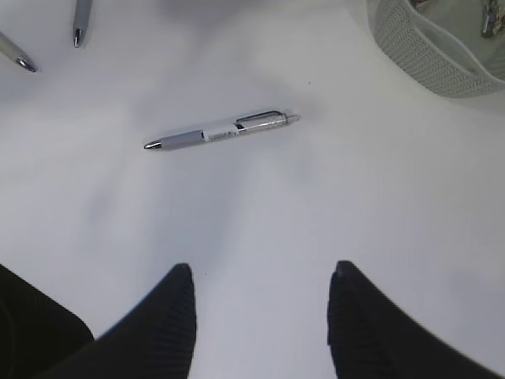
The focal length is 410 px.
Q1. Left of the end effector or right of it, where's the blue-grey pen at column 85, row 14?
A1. Left, I think.

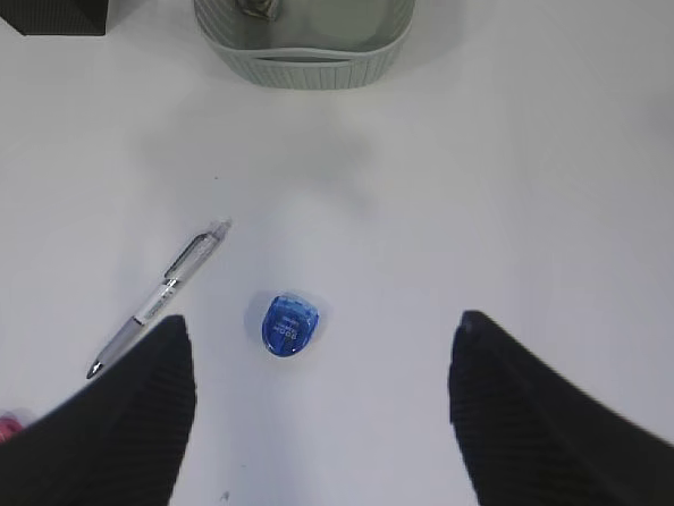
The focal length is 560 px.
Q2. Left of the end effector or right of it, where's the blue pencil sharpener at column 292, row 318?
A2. Left, I think.

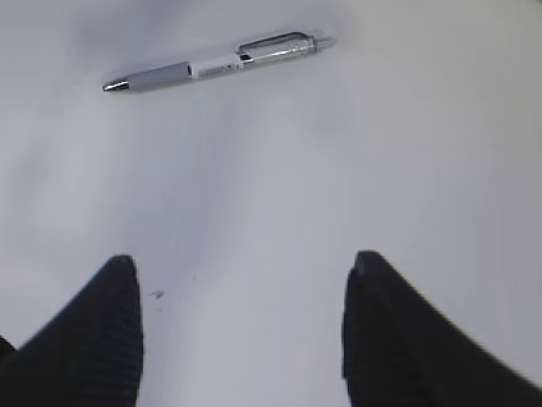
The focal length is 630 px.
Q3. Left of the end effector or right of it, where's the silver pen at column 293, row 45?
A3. Right, I think.

